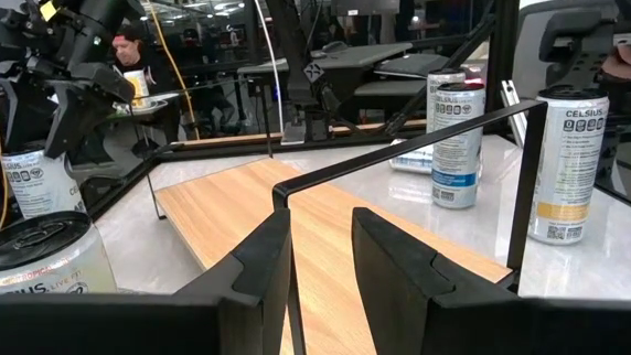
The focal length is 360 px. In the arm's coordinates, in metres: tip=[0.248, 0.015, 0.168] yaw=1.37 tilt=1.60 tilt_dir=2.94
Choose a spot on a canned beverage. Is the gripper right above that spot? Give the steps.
Canned beverage: pixel (41, 257)
Spot straight below the gripper: below the picture
Gap right in the picture ~ -0.124 m
Gap up in the picture ~ 0.041 m
Picture right, in the arm's axes = (cos(yaw), sin(yaw)) = (cos(1.37), sin(1.37)) = (0.199, 0.980)
Picture up, in the arm's axes = (-sin(yaw), cos(yaw)) = (-0.980, 0.199)
Move = gap right * picture right + gap up * picture up = -0.124 * (0.199, 0.980) + 0.041 * (-0.980, 0.199) = (-0.065, -0.113) m
Target = tip + move = (0.248, 0.015) + (-0.065, -0.113) = (0.183, -0.098) m
Length of the move = sqrt((-0.065)**2 + (-0.113)**2) = 0.130 m
Lined up (within 0.02 m)? 0.130 >= 0.02, so no
